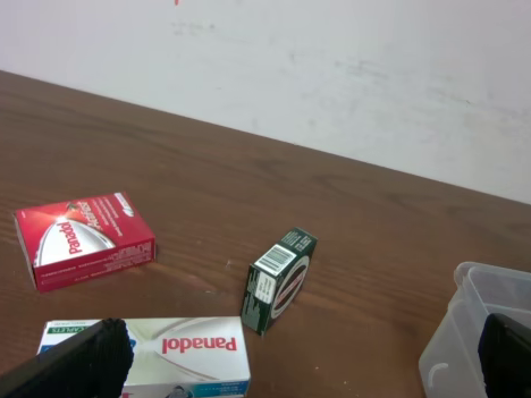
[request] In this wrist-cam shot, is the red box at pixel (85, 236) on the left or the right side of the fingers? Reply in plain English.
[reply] Left, judging by the image.
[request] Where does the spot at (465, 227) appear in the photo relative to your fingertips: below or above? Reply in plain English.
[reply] The spot at (465, 227) appears above the fingertips in the photo.
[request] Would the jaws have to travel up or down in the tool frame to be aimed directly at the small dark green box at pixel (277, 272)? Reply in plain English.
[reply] To aim directly at the small dark green box at pixel (277, 272), the end effector must shift, in its own frame, down.
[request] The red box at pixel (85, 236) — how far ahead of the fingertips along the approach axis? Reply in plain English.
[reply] 0.177 metres or so.
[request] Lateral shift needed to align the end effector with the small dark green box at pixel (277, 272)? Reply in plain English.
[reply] Just about 0.013 metres to the left.
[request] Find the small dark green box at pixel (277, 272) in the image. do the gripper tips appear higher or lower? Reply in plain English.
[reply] In the image, the gripper tips appear lower than the small dark green box at pixel (277, 272).
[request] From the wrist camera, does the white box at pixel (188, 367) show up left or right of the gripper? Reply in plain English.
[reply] Left.
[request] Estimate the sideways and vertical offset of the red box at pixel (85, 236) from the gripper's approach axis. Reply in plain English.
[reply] To line the gripper up with the red box at pixel (85, 236) in its own frame, it should move 0.166 metres to the left and 0.077 metres down.
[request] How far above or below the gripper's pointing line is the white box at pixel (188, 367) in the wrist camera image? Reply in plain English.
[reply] The white box at pixel (188, 367) is 0.116 metres down.
